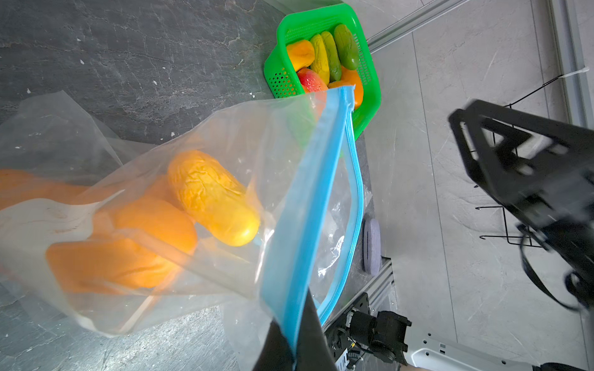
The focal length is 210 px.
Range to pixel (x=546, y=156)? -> roughly 14.9 cm
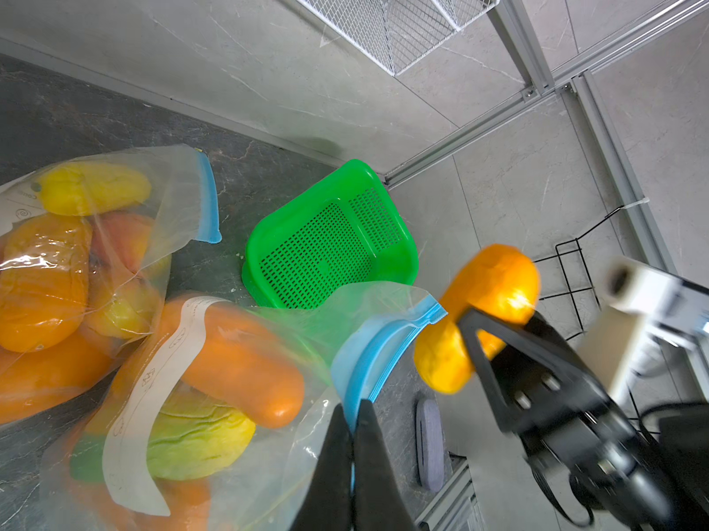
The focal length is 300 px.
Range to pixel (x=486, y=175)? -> roughly 73.4 cm
